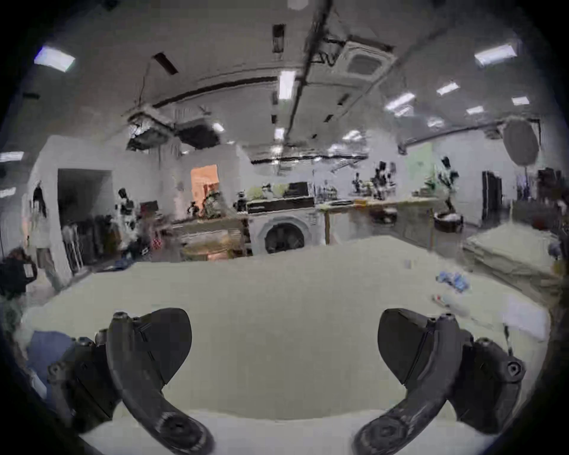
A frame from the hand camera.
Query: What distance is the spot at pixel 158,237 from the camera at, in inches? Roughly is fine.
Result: 143 inches
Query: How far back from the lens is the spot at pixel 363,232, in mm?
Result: 3503 millimeters
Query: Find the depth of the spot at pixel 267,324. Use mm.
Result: 391 millimeters
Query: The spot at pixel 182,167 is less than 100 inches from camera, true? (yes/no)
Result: no
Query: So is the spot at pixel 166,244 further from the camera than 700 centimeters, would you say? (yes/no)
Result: no
